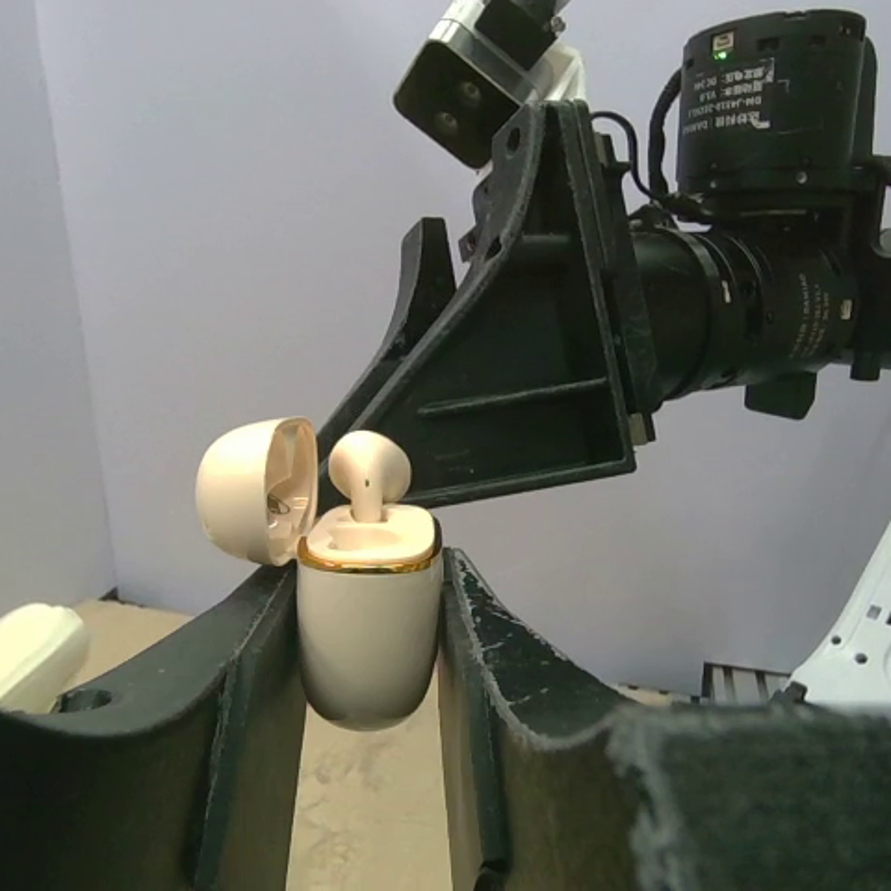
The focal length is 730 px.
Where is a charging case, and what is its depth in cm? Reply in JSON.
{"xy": [372, 576], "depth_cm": 10.2}
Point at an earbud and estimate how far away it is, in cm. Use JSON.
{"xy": [368, 464], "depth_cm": 13.0}
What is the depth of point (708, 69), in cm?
24.1
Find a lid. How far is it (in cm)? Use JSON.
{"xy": [257, 477], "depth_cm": 10.3}
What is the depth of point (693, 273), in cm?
22.4
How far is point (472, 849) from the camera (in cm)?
6.6
